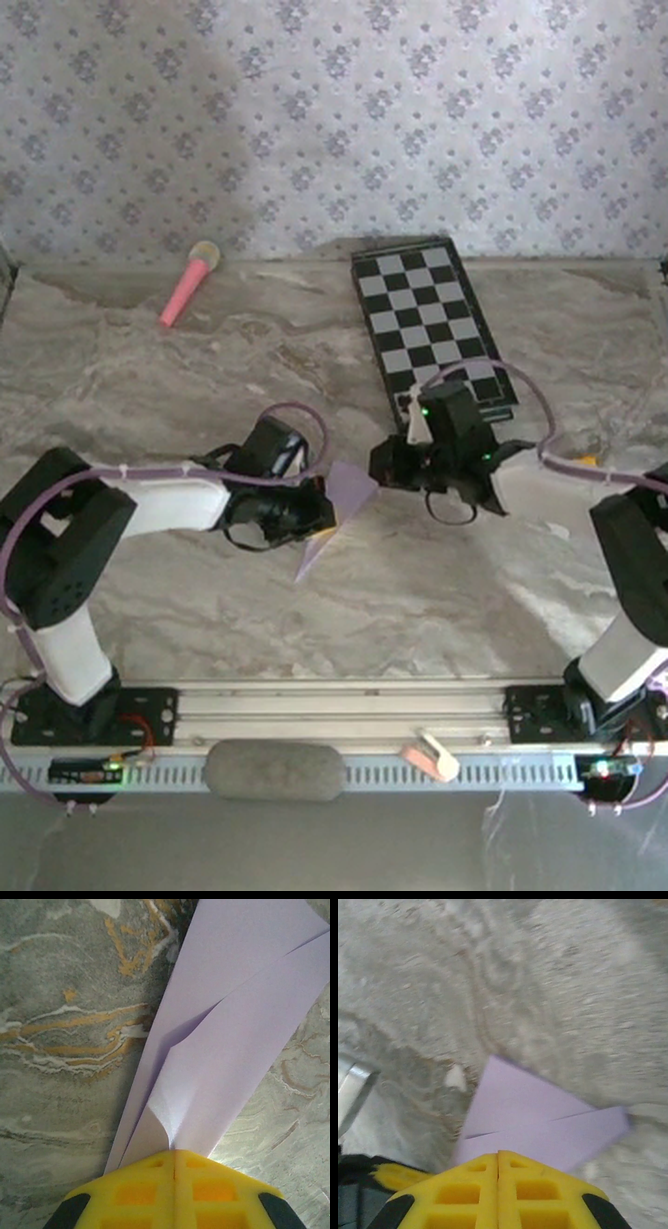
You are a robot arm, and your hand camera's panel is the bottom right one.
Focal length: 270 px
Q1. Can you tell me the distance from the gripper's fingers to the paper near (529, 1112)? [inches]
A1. Around 2.5 in to the paper near (529, 1112).

